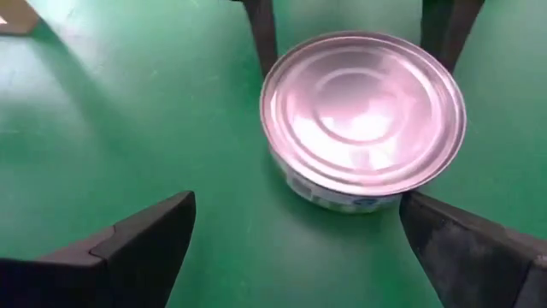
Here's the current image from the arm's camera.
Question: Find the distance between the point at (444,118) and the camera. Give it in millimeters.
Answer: 109 millimeters.

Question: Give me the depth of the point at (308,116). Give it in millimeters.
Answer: 116 millimeters.

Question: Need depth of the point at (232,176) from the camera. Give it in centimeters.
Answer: 14.6 centimeters.

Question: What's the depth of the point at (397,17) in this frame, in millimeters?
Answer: 190 millimeters.

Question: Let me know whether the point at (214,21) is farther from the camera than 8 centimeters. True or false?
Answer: True.

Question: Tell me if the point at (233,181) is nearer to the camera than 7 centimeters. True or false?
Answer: False.

